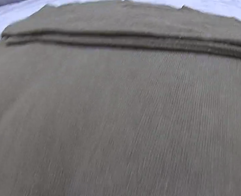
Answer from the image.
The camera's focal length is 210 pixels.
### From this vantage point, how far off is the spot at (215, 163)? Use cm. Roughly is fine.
10 centimeters

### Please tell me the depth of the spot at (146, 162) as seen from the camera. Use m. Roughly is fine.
0.11 meters

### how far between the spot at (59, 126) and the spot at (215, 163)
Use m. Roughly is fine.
0.10 meters

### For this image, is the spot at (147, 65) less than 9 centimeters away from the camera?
no

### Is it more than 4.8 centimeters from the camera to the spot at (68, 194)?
yes

